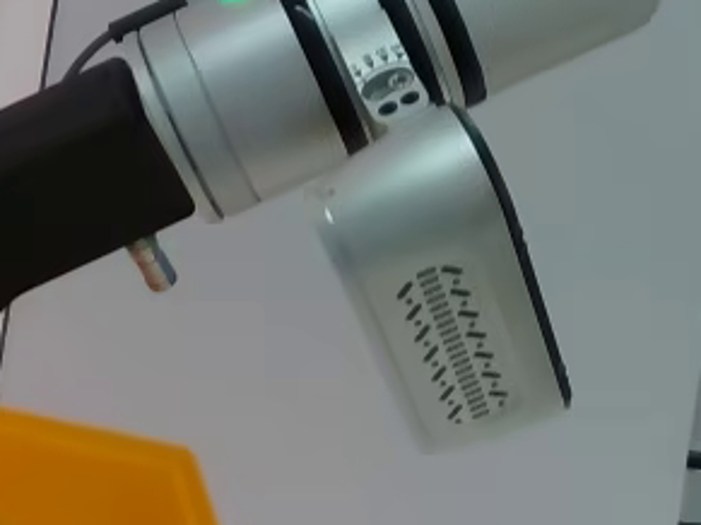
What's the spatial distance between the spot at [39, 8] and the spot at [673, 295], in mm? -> ~394 mm
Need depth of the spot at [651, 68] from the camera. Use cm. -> About 78.5 cm.
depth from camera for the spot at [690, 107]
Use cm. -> Approximately 78.3 cm.
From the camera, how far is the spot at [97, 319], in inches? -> Its depth is about 33.7 in.
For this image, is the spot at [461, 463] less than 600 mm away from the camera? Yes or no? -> no
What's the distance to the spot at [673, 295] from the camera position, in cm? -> 79.0 cm or so.
